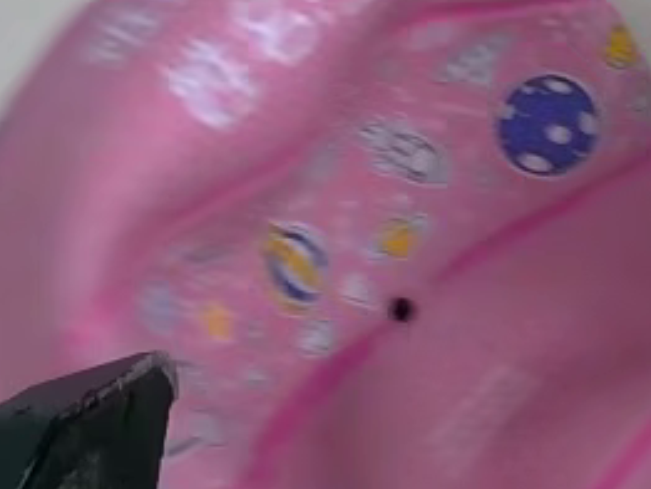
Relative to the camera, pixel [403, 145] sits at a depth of 210 mm.
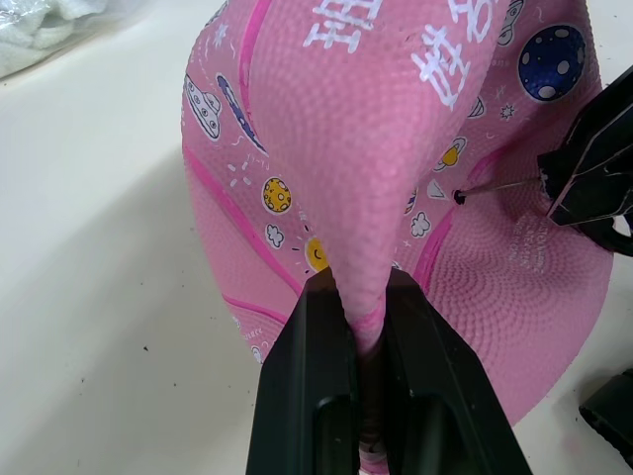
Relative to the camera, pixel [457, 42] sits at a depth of 67 mm.
